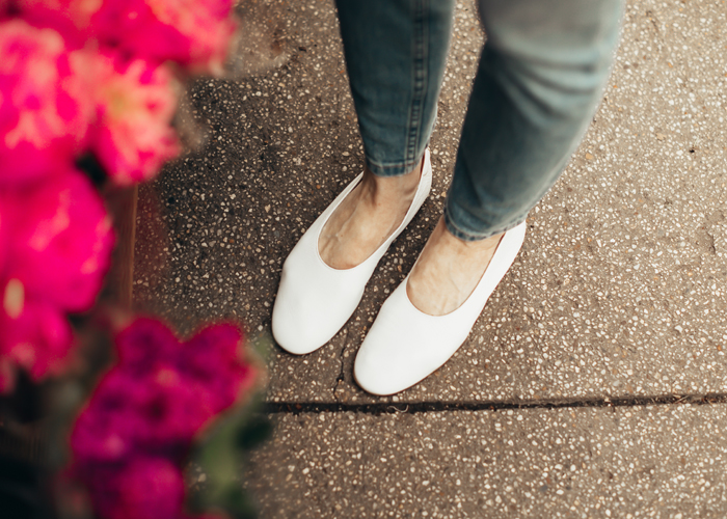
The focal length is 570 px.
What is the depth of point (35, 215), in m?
0.31
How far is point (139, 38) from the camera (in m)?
0.35
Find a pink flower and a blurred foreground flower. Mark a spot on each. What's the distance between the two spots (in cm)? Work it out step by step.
Pink flower: pixel (60, 242), depth ~ 31.4 cm
Blurred foreground flower: pixel (134, 118), depth ~ 33.4 cm
Difference across the image ~ 8.1 cm
Depth difference = 33.4 - 31.4 = 2.0 cm
Total distance = sqrt(difference across the image**2 + depth difference**2) = sqrt(8.1**2 + 2.0**2) = 8.3 cm
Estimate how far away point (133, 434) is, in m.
0.33
